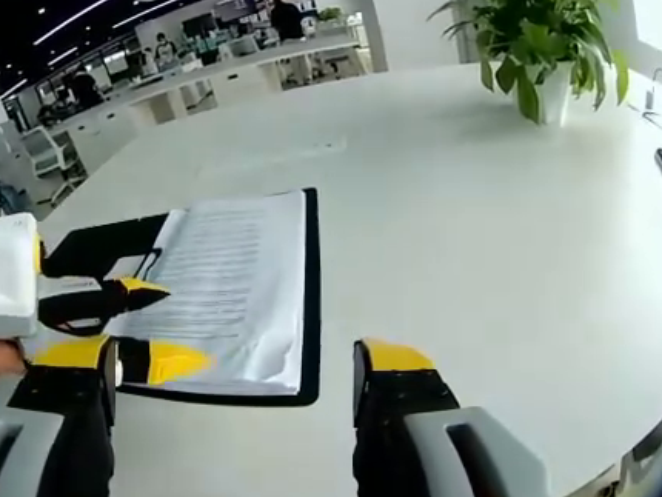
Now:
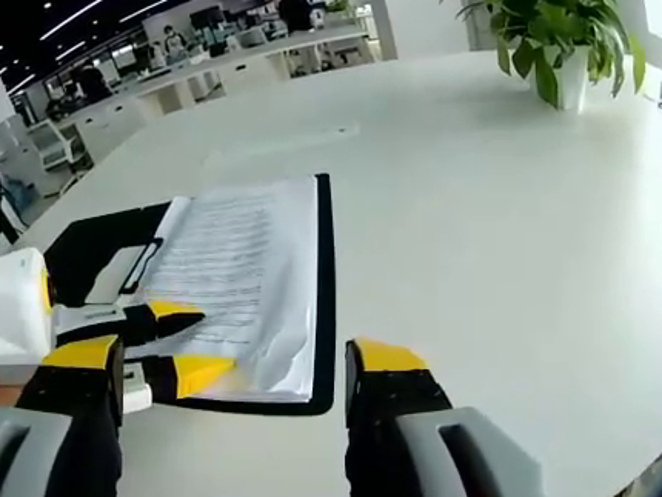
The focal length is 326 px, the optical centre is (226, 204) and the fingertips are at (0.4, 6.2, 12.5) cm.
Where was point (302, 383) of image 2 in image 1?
[291, 378]
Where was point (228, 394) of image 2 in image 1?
[221, 387]
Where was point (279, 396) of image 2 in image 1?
[270, 389]
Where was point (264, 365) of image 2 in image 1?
[253, 360]
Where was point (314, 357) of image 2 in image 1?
[302, 354]
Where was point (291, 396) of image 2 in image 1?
[281, 389]
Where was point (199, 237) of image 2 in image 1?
[194, 245]
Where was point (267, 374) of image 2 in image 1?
[257, 369]
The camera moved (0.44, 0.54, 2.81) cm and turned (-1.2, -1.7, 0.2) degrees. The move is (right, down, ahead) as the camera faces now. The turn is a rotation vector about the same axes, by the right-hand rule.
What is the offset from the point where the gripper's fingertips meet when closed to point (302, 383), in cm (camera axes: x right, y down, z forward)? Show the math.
Match in image 1: (291, 378)
Lens distortion: too large to triangulate
Depth by eye ≈ 18.8 cm
Right of the camera ≈ 5.0 cm
Down from the camera ≈ 11.9 cm
From the fingertips = (right, down, depth) - fingertips = (5.0, 11.9, 18.8) - (0.4, 6.2, 12.5) = (4.6, 5.7, 6.3) cm
Between the fingers? no
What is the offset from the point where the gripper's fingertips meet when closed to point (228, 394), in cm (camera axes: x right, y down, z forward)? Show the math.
Match in image 1: (221, 387)
Lens distortion: large, but it has little effect on this depth
Corrected for the turn = (221, 387) rotated by (1.2, 1.7, -0.2) degrees = (231, 378)
Shift in y = 378 - 394 = -16 px
Pixels from centre = 378 - 204 = 174 px
Depth = (focal length * move down - pixels from centre * move ahead) / shift = (326 * 0.54 - 174 * 2.81) / (-16) = (176.04 - 488.94) / (-16) = -312.9 / (-16) = 19.6 cm
Right of the camera ≈ 0.1 cm
Down from the camera ≈ 13.1 cm
From the fingertips = (right, down, depth) - fingertips = (0.1, 13.1, 19.6) - (0.4, 6.2, 12.5) = (-0.3, 6.9, 7.1) cm
Between the fingers? no
